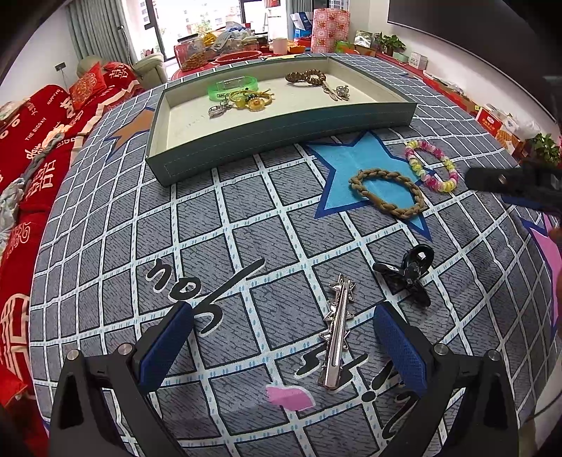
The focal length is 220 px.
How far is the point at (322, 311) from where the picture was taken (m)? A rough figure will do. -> 0.11 m, roughly.
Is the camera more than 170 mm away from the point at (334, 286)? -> no
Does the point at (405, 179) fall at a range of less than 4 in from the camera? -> no
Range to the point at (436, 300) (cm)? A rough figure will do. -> That's 11 cm.
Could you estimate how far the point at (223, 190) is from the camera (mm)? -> Roughly 162 mm.
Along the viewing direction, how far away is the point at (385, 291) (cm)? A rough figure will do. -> Approximately 12 cm.
